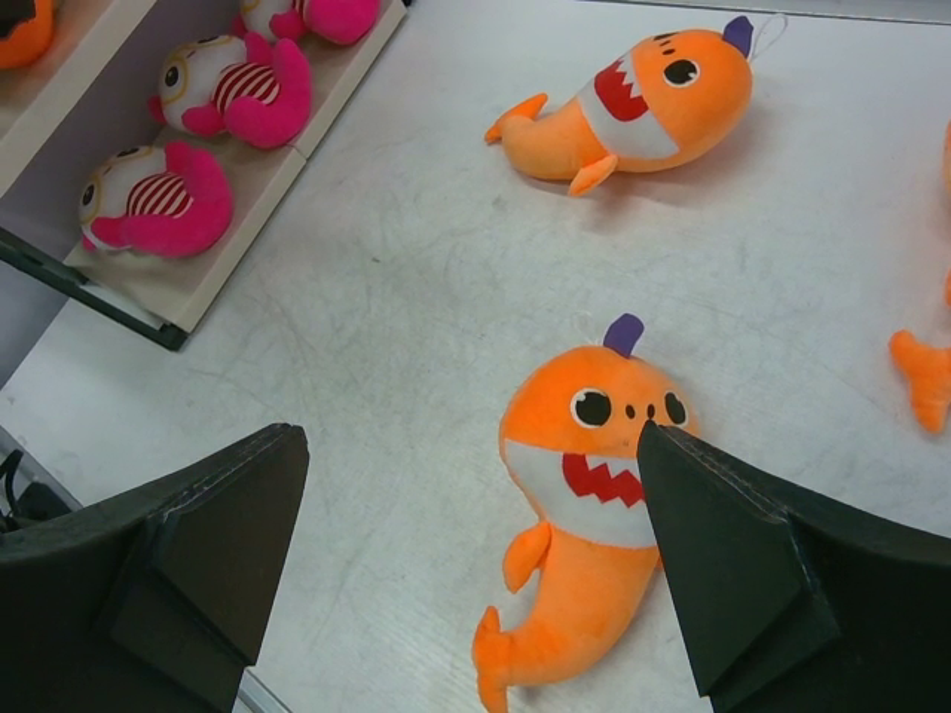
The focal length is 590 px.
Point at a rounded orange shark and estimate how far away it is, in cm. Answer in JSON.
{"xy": [661, 104], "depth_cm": 41.5}
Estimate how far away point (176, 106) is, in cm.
62.2
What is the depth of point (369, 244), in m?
0.57
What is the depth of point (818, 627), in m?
0.07
